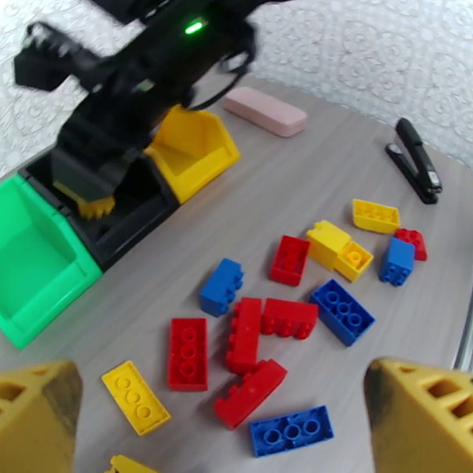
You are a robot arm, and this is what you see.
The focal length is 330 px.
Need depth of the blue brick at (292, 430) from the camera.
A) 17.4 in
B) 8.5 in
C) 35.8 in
B
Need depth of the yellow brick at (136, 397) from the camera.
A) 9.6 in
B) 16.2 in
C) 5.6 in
A
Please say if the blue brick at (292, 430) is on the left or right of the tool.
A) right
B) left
A
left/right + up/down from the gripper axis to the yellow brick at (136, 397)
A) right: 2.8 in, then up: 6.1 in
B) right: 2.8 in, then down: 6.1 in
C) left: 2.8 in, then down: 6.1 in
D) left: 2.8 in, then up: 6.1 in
C
